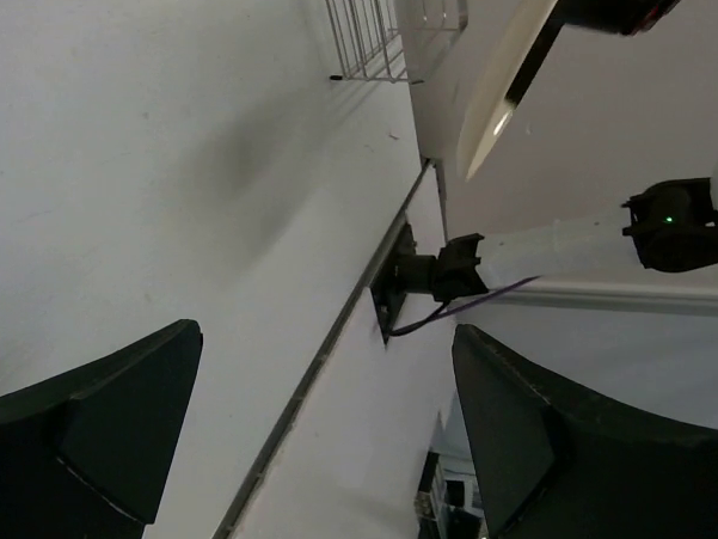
Operator: What's the camera depth reading for the point at (584,378)?
Robot: 124 centimetres, roughly.
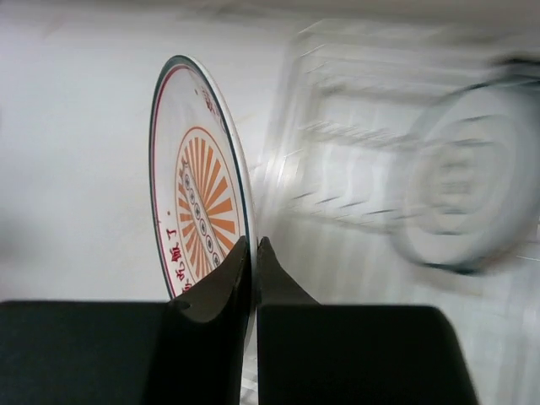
Operator: What's the camera depth reading for the point at (341,114)?
Robot: 45 centimetres, roughly.
